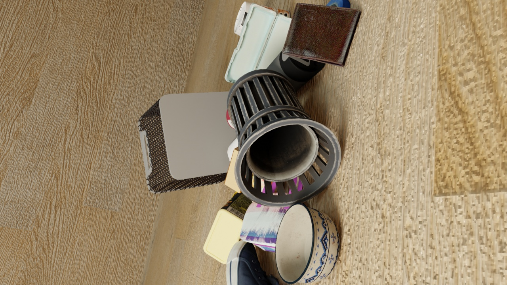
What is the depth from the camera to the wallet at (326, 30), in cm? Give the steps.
Edges: (290, 22), (351, 41)
True size parallel to the image plane ≈ 11.4 cm
Apparent size = √((351 - 290)² + (41 - 22)²) = 64 px
Focal length ≈ 360 px
Distance = focal length · true size / apparent size = 360 · 11.4 / 64 = 64.1 cm
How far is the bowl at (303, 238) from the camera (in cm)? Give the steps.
Edges: (301, 203), (301, 282)
True size parallel to the image plane ≈ 11.8 cm
Apparent size = 282 - 203 = 79 px
Distance = focal length · true size / apparent size = 360 · 11.8 / 79 = 53.8 cm
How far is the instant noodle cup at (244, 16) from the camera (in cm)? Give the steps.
Edges: (234, 32), (290, 12)
True size parallel to the image plane ≈ 16.4 cm
Apparent size = √((290 - 234)² + (32 - 12)²) = 59 px
Distance = focal length · true size / apparent size = 360 · 16.4 / 59 = 100.1 cm
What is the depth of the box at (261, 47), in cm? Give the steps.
Edges: (253, 3), (233, 82)
True size parallel to the image plane ≈ 20.2 cm
Apparent size = √((253 - 233)² + (82 - 3)²) = 81 px
Distance = focal length · true size / apparent size = 360 · 20.2 / 81 = 89.8 cm
